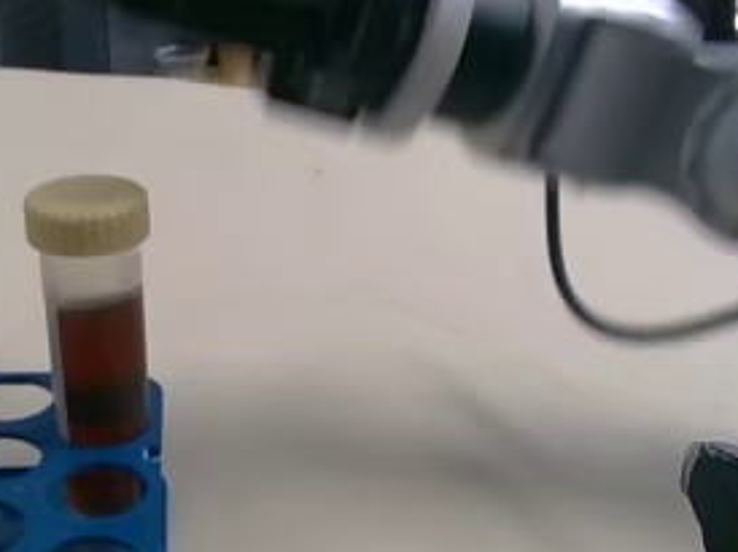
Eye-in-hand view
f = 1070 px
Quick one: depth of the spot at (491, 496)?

0.361 meters

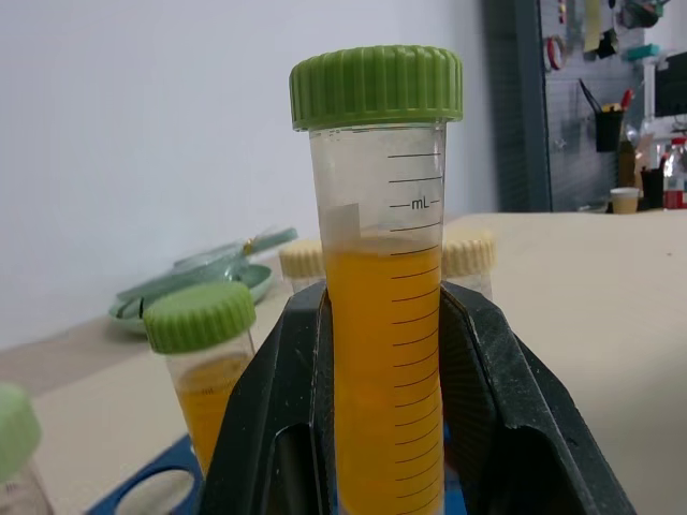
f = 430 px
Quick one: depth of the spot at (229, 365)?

0.137 meters

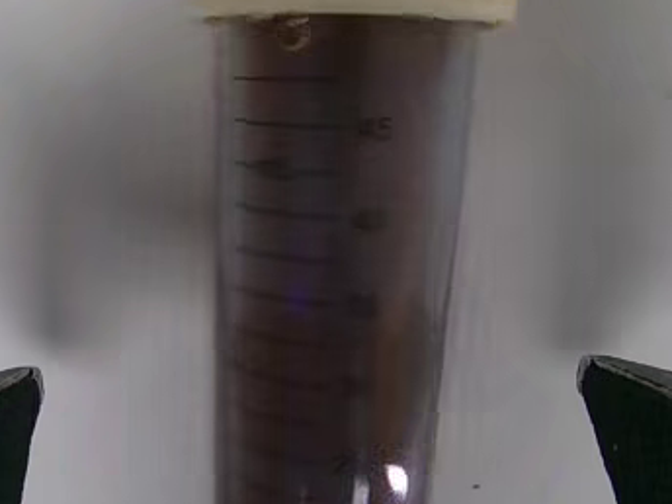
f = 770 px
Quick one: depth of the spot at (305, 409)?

0.084 meters

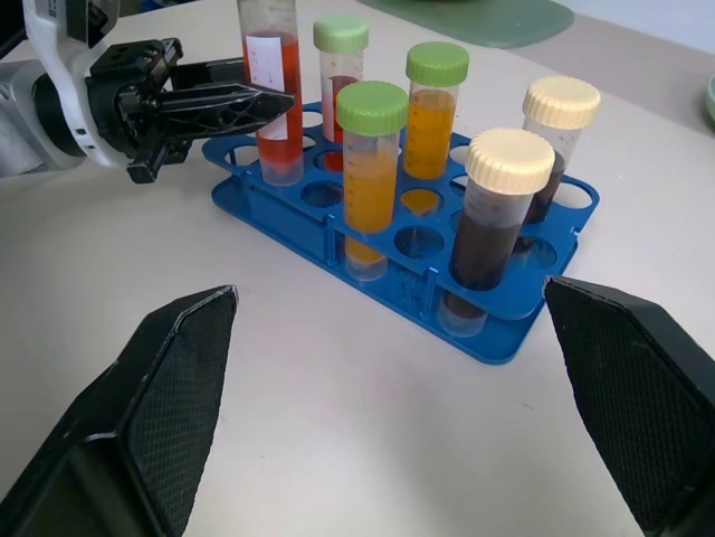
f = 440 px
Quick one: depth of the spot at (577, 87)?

0.212 meters

